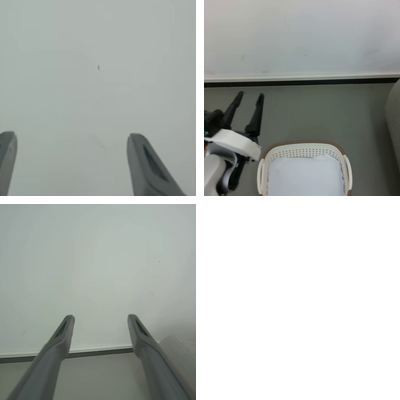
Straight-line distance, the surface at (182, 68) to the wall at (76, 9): 0.23 m.
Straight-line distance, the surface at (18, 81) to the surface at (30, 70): 0.03 m.
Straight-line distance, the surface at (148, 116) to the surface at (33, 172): 0.29 m.
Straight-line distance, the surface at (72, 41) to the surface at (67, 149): 0.23 m.
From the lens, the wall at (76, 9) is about 0.53 m away.
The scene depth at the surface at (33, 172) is 0.63 m.
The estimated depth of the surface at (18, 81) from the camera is 0.58 m.
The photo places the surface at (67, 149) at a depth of 0.61 m.
